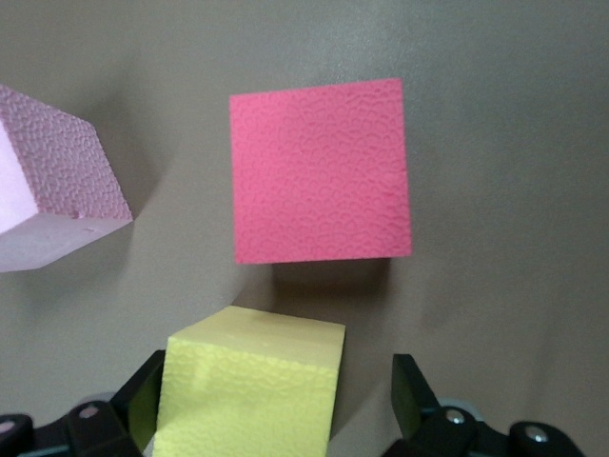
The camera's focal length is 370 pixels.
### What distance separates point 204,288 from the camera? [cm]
19.1 cm

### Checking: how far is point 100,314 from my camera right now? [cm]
19.9 cm

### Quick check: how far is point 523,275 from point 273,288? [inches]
4.7 in

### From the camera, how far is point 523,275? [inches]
6.7 in

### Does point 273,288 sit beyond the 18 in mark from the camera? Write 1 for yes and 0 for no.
0

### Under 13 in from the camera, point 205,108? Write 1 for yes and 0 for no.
1

